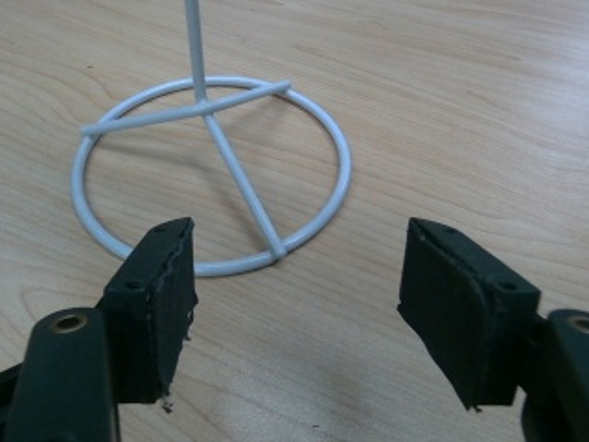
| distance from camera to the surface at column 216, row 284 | 16cm |
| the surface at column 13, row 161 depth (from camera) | 19cm |
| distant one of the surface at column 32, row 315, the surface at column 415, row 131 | the surface at column 415, row 131 |
